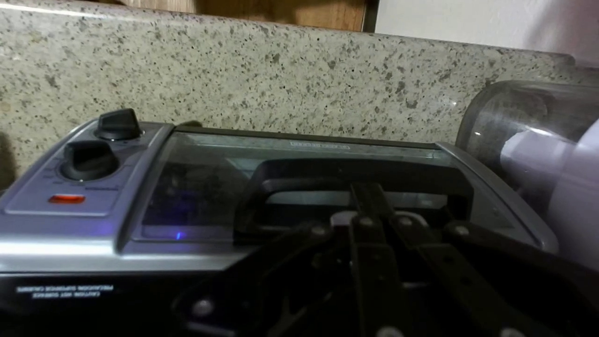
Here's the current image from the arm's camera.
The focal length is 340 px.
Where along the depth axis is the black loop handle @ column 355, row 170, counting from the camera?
approx. 205mm

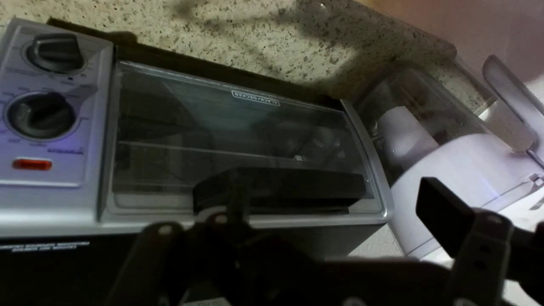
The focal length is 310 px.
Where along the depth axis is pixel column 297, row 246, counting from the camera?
approx. 345mm

